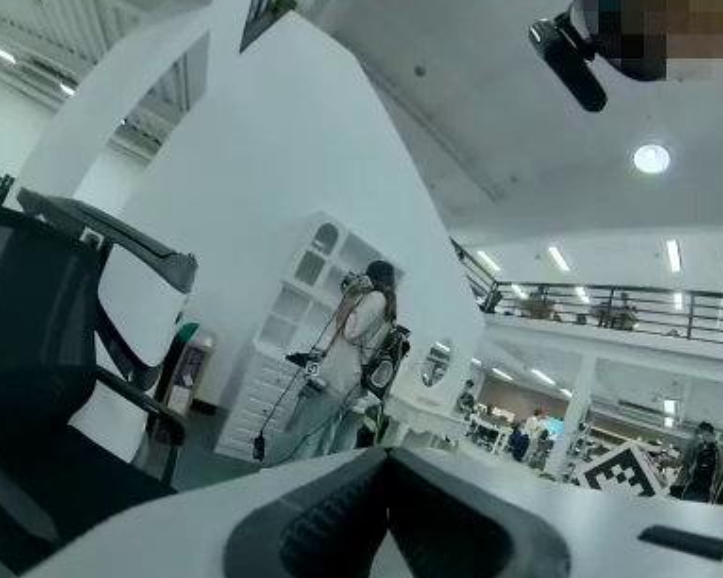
### Taking 0.8 metres as the threshold, is point <155, 393> beyond it from the camera?
yes

### Looking at this photo, what's the depth of point <310, 152>? Roughly is fine. Reply in plain English.
The z-distance from the camera to point <310, 152> is 2.4 metres.

### From the camera's viewpoint, is point <204, 214> closer in than point <484, 193>?
yes

### Camera distance of point <403, 72>? Roughly is fine. Reply in plain English.
Seen from the camera, point <403, 72> lies at a depth of 4.8 metres.

### Compared with point <131, 303>, is point <293, 133> farther from the camera?
yes

### What is the distance between point <403, 72> and point <293, 133>, measured point to point? Roughly is fine. Reply in plain English.
The estimated distance from point <293, 133> to point <403, 72> is 4.1 metres.

